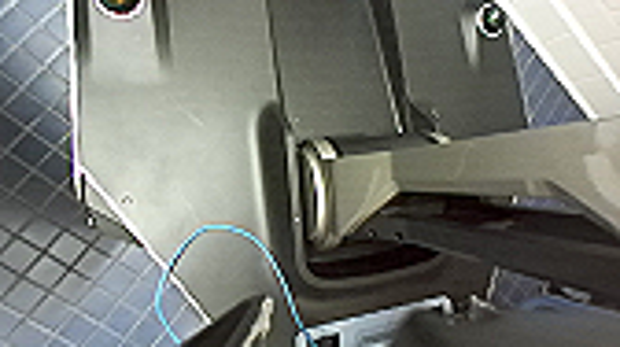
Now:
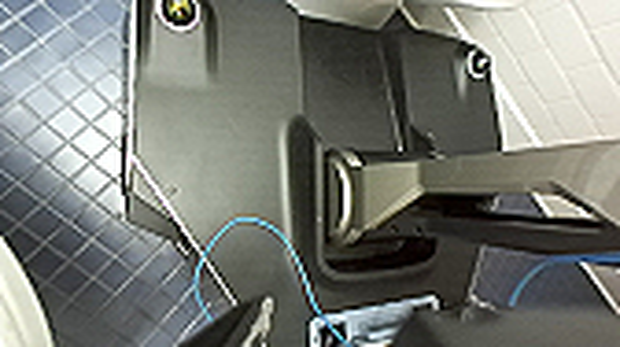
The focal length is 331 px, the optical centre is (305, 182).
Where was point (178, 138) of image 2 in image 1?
[131, 141]
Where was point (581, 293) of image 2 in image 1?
out of view
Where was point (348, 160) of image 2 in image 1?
[322, 153]
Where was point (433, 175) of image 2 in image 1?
[408, 170]
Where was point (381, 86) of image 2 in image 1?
[374, 57]
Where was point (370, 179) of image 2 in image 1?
[340, 176]
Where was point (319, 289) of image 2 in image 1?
[301, 300]
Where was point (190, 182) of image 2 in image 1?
[147, 190]
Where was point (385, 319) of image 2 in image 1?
[385, 326]
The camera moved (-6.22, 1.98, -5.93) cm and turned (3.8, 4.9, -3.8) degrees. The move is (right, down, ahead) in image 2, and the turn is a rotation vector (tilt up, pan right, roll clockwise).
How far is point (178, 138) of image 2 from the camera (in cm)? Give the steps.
Same point in image 1: (131, 141)
Lens distortion: small
With the camera's turn undone = (131, 141) rotated by (-3.8, -4.9, 3.8) degrees = (97, 149)
Parallax in x = 97 - 178 = -81 px
Pixels from centre = 97 - 305 = -208 px
Depth = (focal length * move right - pixels from centre * move ahead) / parallax = (331 * (-6.22) - (-208) * (-5.93)) / (-81) = (-2058.82 - 1233.44) / (-81) = -3292.26 / (-81) = 40.6 cm
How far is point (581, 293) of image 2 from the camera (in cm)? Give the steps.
Same point in image 1: out of view, so can't triangulate
Depth ≈ 96.8 cm
